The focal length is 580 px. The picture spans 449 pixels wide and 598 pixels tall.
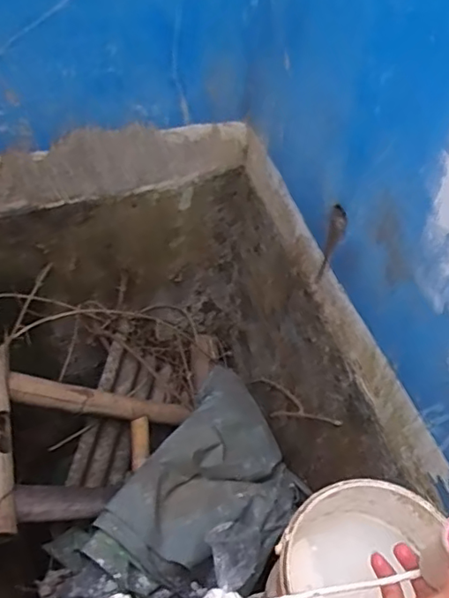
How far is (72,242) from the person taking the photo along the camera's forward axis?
115.7 cm

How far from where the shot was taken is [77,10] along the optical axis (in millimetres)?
857

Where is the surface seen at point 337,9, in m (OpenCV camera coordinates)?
(0.138, -0.352, 0.748)

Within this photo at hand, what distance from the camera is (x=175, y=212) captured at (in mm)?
1204

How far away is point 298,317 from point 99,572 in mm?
567

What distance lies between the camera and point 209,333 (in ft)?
5.102

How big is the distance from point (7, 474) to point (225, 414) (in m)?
0.439

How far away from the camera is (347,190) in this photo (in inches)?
31.27

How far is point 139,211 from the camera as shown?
1157 mm

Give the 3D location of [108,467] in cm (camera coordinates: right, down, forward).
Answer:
(-26.1, 38.0, 127.0)

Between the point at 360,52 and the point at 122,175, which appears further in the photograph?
the point at 122,175

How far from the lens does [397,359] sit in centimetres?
75.1

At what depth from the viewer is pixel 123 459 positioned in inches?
50.57

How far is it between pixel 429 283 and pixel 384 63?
0.245 metres

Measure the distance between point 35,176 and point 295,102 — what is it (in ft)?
1.501

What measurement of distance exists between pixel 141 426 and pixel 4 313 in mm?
370

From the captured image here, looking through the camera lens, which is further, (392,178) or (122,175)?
(122,175)

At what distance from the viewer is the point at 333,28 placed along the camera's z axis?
2.500ft

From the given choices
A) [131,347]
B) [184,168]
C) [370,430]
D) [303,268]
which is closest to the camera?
[370,430]

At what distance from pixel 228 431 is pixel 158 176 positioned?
50.5 centimetres

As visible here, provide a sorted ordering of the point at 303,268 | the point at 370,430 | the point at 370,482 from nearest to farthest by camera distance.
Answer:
the point at 370,482 < the point at 370,430 < the point at 303,268

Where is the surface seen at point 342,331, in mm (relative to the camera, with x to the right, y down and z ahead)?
(182, 51, 888)

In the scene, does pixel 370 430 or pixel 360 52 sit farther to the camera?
pixel 370 430
